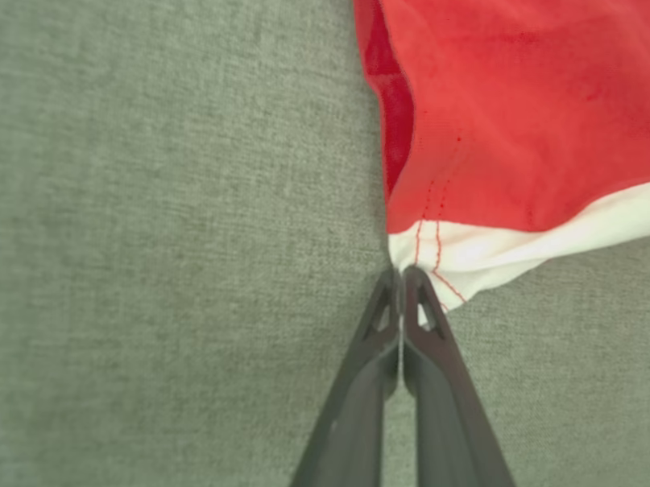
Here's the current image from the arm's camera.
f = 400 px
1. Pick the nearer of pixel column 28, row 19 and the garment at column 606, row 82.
pixel column 28, row 19
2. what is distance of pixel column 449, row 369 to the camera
about 6.7 cm
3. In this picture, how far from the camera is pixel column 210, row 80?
about 8.6 cm
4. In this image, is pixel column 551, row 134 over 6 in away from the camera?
no
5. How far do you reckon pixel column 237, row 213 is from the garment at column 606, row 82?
about 11.4 cm
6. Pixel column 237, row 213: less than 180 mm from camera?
yes
